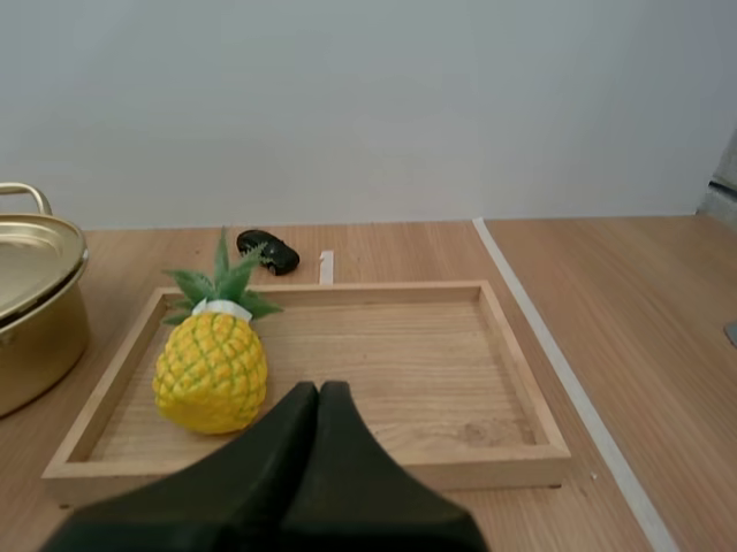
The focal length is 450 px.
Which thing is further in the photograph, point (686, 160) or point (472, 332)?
point (686, 160)

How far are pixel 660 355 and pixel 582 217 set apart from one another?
0.224 metres

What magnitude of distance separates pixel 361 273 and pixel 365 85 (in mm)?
174

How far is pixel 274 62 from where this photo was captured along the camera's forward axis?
395 mm

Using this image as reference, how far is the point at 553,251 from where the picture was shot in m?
0.440

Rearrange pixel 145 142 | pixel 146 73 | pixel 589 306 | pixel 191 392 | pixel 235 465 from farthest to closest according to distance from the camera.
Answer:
1. pixel 145 142
2. pixel 146 73
3. pixel 589 306
4. pixel 191 392
5. pixel 235 465

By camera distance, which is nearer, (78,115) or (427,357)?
(427,357)

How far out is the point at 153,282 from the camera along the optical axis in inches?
15.52

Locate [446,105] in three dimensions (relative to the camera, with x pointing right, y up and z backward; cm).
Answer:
(7.2, 16.8, -42.5)

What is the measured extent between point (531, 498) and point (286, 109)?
1.218ft

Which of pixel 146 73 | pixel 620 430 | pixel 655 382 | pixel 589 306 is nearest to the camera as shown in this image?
pixel 620 430

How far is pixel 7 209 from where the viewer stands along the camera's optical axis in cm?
46.0

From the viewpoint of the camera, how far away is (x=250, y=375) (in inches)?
9.15

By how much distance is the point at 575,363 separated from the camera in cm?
31.1

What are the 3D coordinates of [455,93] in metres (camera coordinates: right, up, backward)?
(0.079, 0.177, -0.420)

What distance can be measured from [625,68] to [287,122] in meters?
0.323

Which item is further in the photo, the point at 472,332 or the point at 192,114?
the point at 192,114

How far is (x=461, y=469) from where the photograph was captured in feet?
0.737

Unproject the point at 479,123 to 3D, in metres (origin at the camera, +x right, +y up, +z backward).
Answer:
(0.106, 0.155, -0.437)

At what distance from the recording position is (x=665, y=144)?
46.0 centimetres

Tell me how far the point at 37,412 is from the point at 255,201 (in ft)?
0.884

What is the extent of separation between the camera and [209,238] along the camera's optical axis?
1.514 ft

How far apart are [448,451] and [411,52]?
1.107 ft
